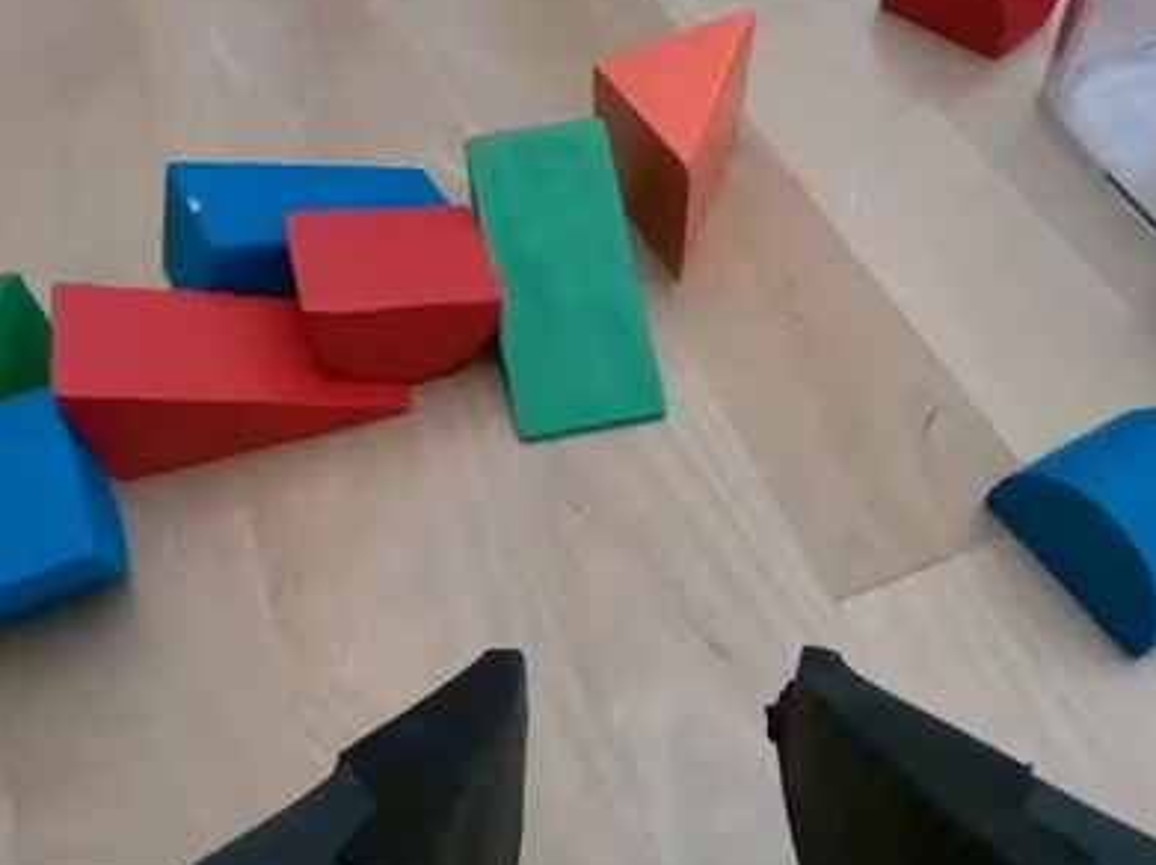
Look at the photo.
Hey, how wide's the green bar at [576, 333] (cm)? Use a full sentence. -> The green bar at [576, 333] has a width of 2.7 cm.
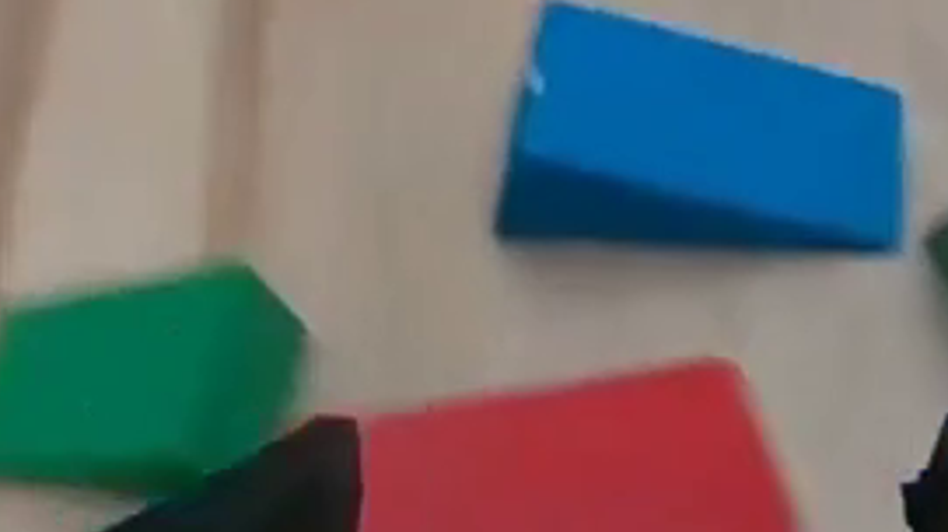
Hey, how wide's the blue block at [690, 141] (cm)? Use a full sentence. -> The blue block at [690, 141] has a width of 3.1 cm.
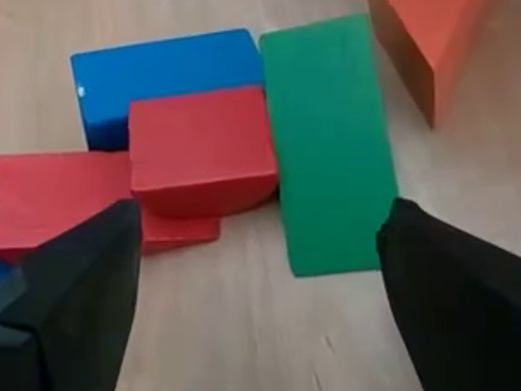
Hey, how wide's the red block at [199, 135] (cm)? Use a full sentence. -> The red block at [199, 135] has a width of 3.7 cm.
